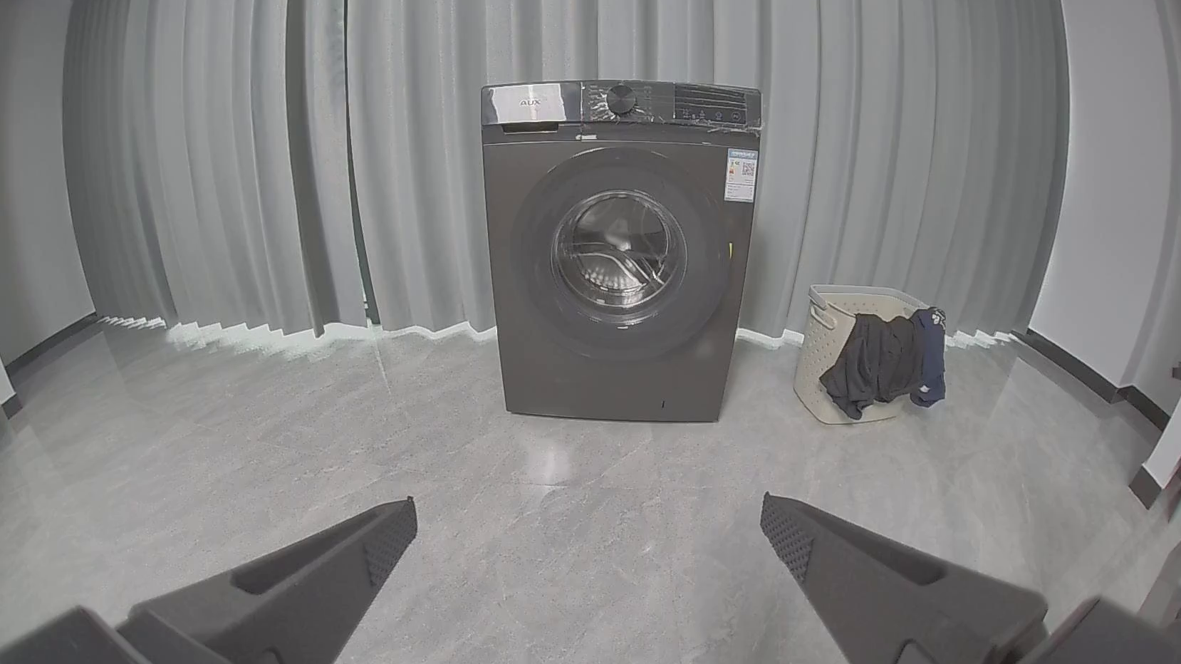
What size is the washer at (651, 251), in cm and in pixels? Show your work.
True size ≈ 58.4 cm
Edges: (490, 251), (747, 251)
Apparent size = 747 - 490 = 257 px
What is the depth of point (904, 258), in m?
1.247
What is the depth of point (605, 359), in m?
0.899
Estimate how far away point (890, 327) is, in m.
0.785
